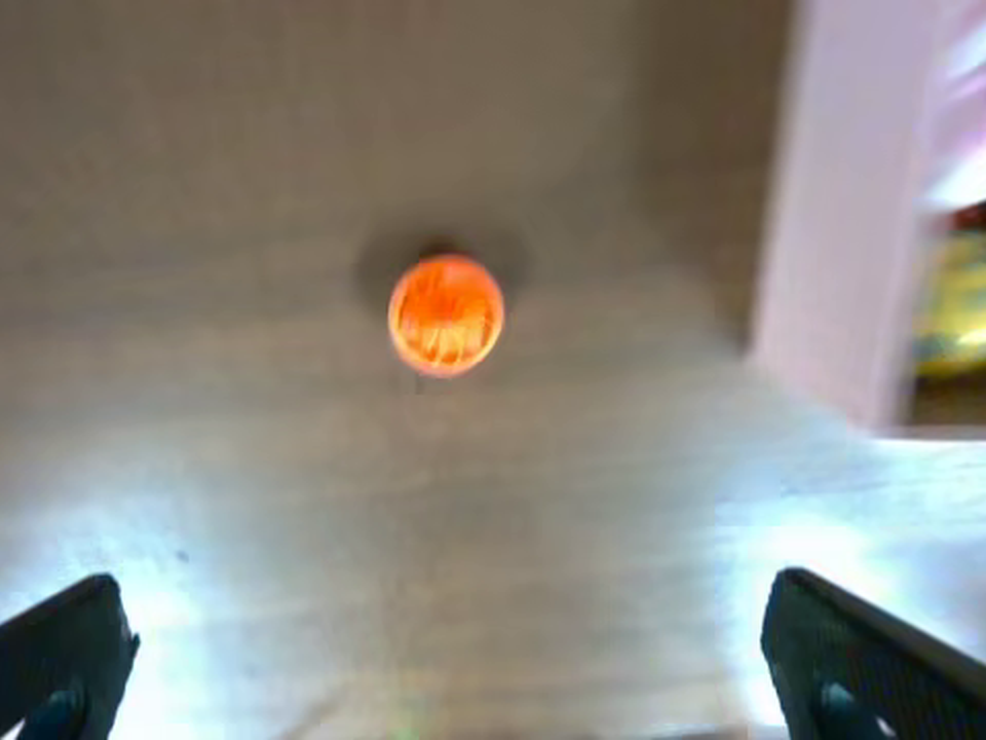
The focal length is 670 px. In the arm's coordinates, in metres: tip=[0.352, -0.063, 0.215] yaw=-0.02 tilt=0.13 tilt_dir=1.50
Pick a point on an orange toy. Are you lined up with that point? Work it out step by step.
Orange toy: at (444, 307)
Spot straight below the gripper: (450, 302)
Error right in the image ≈ -0.003 m
Error up in the image ≈ -0.002 m
Image right, in the arm's axes = (cos(yaw), sin(yaw)) = (cos(-0.02), sin(-0.02)) = (1.000, -0.020)
Image up, in the arm's axes = (-sin(yaw), cos(yaw)) = (0.020, 1.000)
Move = error right × image right + error up × image up = -0.003 × (1.000, -0.020) + (-0.002) × (0.020, 1.000) = (-0.003, -0.002) m
Goal = tip + move = (0.352, -0.063) + (-0.003, -0.002) = (0.349, -0.065) m
Length of the move = √((-0.003)² + (-0.002)²) = 0.004 m
Lined up (within 0.02 m)? 0.004 < 0.02, so yes
